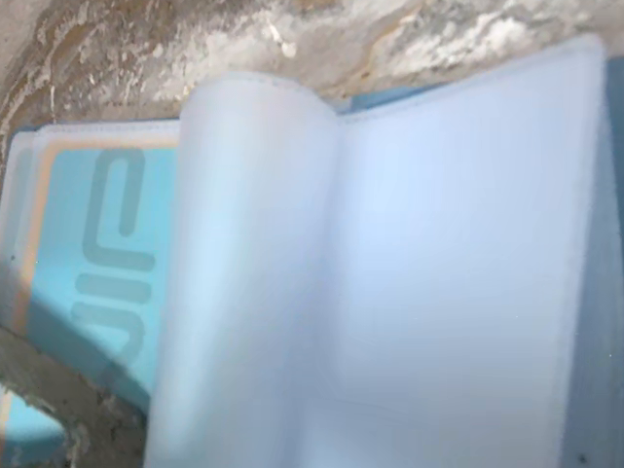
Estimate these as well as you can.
Tell me the distance from the camera to point (x=26, y=283). -> 137 millimeters
Estimate depth: the teal plastic card at (x=64, y=247). -> 134 millimeters
If you stretched a string from the teal plastic card at (x=64, y=247) straight to point (x=163, y=274), how long would it be? -> 27 millimeters
Point (x=173, y=52): how much farther than point (x=163, y=274)? -> 31 millimeters
how far is it point (x=173, y=52) to point (x=26, y=283) -> 63 millimeters
What's the distance from my viewpoint to point (x=17, y=239)? -> 141 millimeters
